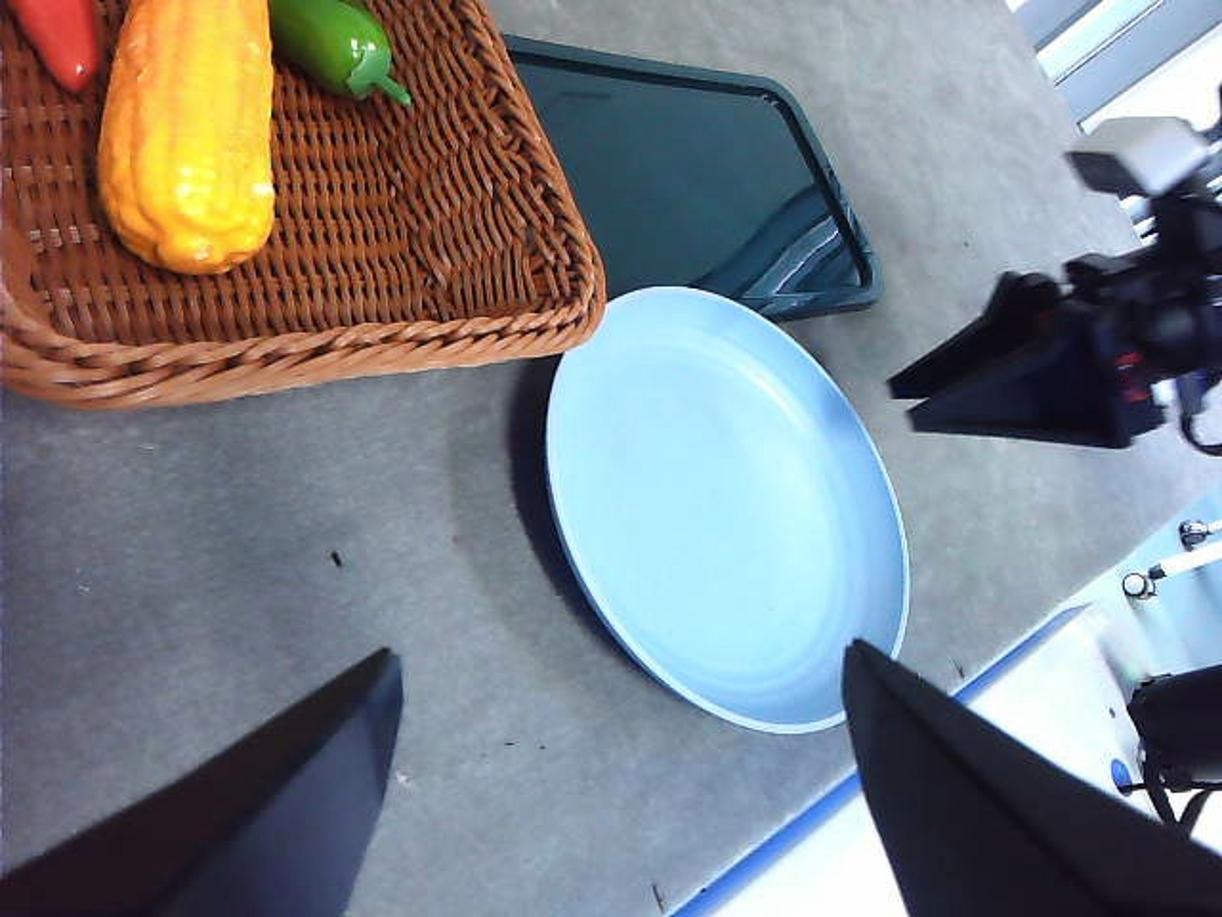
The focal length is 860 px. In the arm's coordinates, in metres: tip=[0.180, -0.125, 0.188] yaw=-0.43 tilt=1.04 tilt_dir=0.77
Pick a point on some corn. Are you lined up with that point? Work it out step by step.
Corn: pixel (188, 119)
Where the gripper would land if it went straight down: (308, 848)
Error right in the image ≈ -0.088 m
Error up in the image ≈ 0.177 m
Image right, in the arm's axes = (cos(yaw), sin(yaw)) = (cos(-0.43), sin(-0.43)) = (0.909, -0.417)
Image up, in the arm's axes = (-sin(yaw), cos(yaw)) = (0.417, 0.909)
Move = error right × image right + error up × image up = -0.088 × (0.909, -0.417) + 0.177 × (0.417, 0.909) = (-0.006, 0.198) m
New position = tip + move = (0.180, -0.125) + (-0.006, 0.198) = (0.174, 0.073) m
Distance to move = √((-0.006)² + 0.198²) = 0.198 m
Lined up (within 0.02 m)? 0.198 ≥ 0.02, so no
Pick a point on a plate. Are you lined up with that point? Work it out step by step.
Plate: pixel (726, 507)
Where the gripper would land if it went straight down: (308, 848)
Error right in the image ≈ 0.157 m
Error up in the image ≈ 0.156 m
Image right, in the arm's axes = (cos(yaw), sin(yaw)) = (cos(-0.43), sin(-0.43)) = (0.909, -0.417)
Image up, in the arm's axes = (-sin(yaw), cos(yaw)) = (0.417, 0.909)
Move = error right × image right + error up × image up = 0.157 × (0.909, -0.417) + 0.156 × (0.417, 0.909) = (0.208, 0.076) m
New position = tip + move = (0.180, -0.125) + (0.208, 0.076) = (0.388, -0.049) m
Distance to move = √(0.208² + 0.076²) = 0.221 m
Lined up (within 0.02 m)? 0.221 ≥ 0.02, so no
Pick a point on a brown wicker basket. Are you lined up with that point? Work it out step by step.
Brown wicker basket: pixel (401, 230)
Where the gripper would land if it went straight down: (308, 848)
Error right in the image ≈ -0.013 m (measured in the arm's xy plane; from this camera angle, the point appears right of the landing spot)
Error up in the image ≈ 0.221 m
Image right, in the arm's axes = (cos(yaw), sin(yaw)) = (cos(-0.43), sin(-0.43)) = (0.909, -0.417)
Image up, in the arm's axes = (-sin(yaw), cos(yaw)) = (0.417, 0.909)
Move = error right × image right + error up × image up = -0.013 × (0.909, -0.417) + 0.221 × (0.417, 0.909) = (0.080, 0.206) m
New position = tip + move = (0.180, -0.125) + (0.080, 0.206) = (0.260, 0.081) m
Distance to move = √(0.080² + 0.206²) = 0.221 m
Lined up (within 0.02 m)? 0.221 ≥ 0.02, so no
